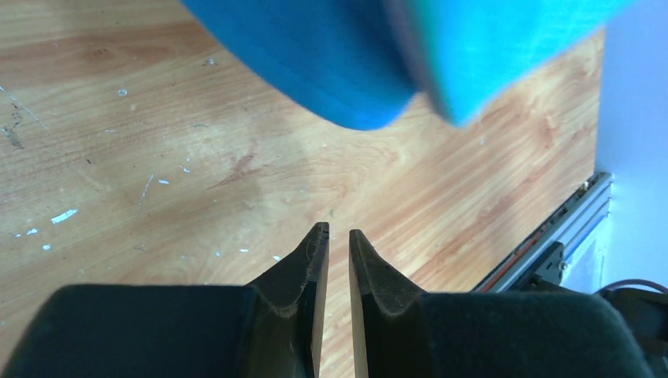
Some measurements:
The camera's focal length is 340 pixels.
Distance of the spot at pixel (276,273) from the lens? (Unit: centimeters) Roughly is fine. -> around 9 centimetres
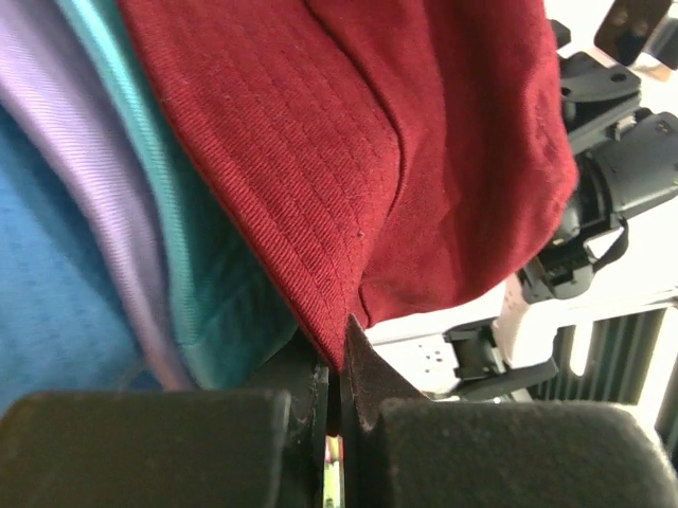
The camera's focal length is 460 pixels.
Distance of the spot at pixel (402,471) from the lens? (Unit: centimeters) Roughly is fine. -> around 3 centimetres
